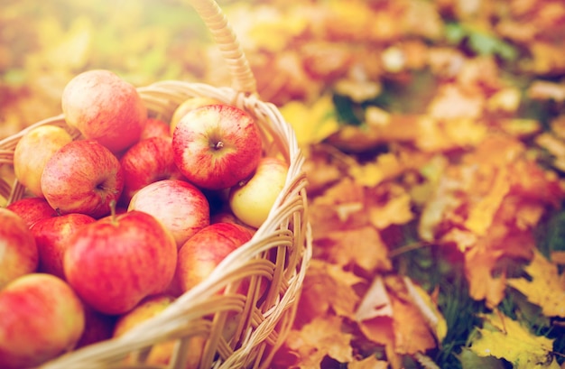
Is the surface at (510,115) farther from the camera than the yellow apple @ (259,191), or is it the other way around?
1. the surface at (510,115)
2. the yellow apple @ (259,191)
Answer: 1
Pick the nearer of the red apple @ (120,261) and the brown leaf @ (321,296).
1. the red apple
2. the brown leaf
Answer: 1
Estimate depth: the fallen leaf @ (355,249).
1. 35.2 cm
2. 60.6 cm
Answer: 2
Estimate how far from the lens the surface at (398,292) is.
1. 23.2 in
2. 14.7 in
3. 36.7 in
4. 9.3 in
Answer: 1
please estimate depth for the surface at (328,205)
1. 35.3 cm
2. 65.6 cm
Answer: 2
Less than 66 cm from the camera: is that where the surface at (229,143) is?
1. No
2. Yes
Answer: 2
